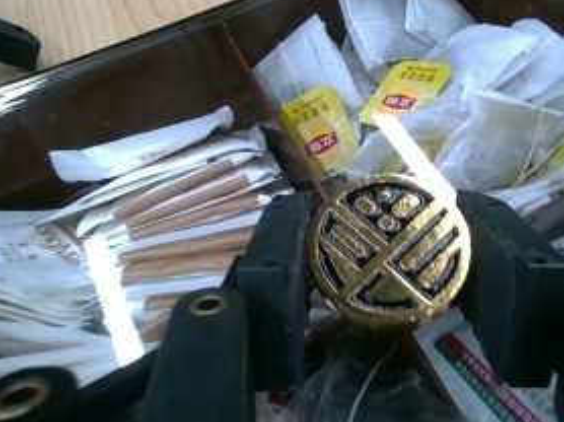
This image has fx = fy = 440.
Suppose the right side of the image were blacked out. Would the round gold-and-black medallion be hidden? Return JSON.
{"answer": "yes"}
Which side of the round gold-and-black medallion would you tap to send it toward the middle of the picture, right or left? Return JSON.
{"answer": "right"}
